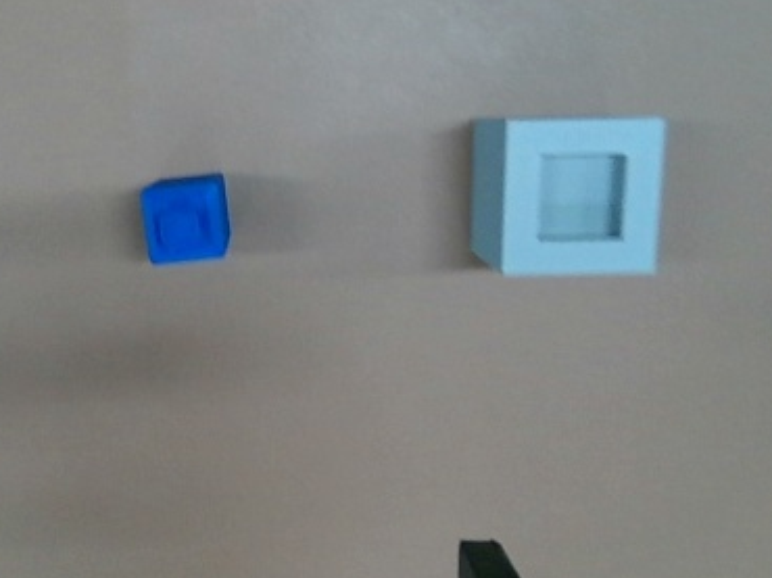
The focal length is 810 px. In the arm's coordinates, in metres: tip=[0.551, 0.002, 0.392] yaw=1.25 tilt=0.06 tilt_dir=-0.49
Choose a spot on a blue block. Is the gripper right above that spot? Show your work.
Blue block: at (188, 224)
Where the gripper would land: (273, 228)
Error right in the image ≈ -0.048 m
Error up in the image ≈ 0.014 m
Image right, in the arm's axes = (cos(yaw), sin(yaw)) = (cos(1.25), sin(1.25)) = (0.315, 0.949)
Image up, in the arm's axes = (-sin(yaw), cos(yaw)) = (-0.949, 0.315)
Move = error right * image right + error up * image up = -0.048 * (0.315, 0.949) + 0.014 * (-0.949, 0.315) = (-0.028, -0.041) m
Goal = tip + move = (0.551, 0.002) + (-0.028, -0.041) = (0.523, -0.039) m
Length of the move = sqrt((-0.028)^2 + (-0.041)^2) = 0.050 m
Lined up (within 0.02 m)? 0.050 >= 0.02, so no
